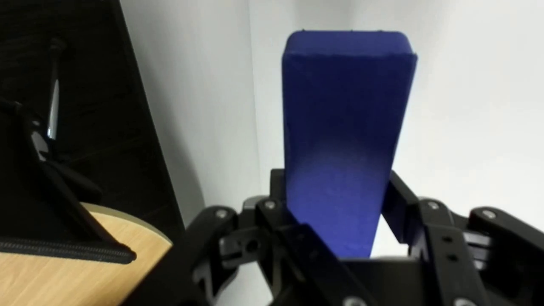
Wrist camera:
real distance the block at (340, 127) to pixel (422, 67) = 18.6 cm
viewer distance to the block at (340, 127) = 13.5 cm
distance camera to pixel (64, 134) = 119.3 cm
